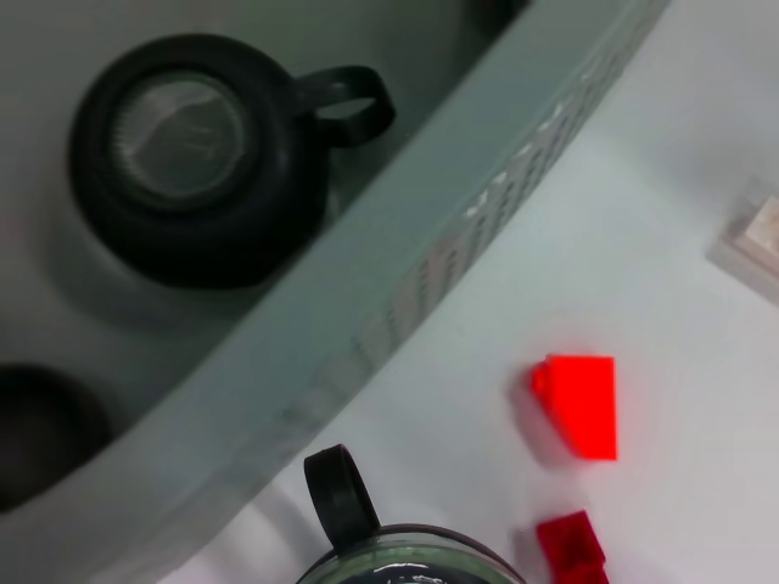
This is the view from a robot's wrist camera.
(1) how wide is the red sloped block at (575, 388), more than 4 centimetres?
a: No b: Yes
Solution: a
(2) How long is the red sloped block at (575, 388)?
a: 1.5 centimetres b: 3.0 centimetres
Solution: b
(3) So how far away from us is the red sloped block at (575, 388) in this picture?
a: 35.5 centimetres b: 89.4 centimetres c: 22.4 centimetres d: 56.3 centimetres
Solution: c
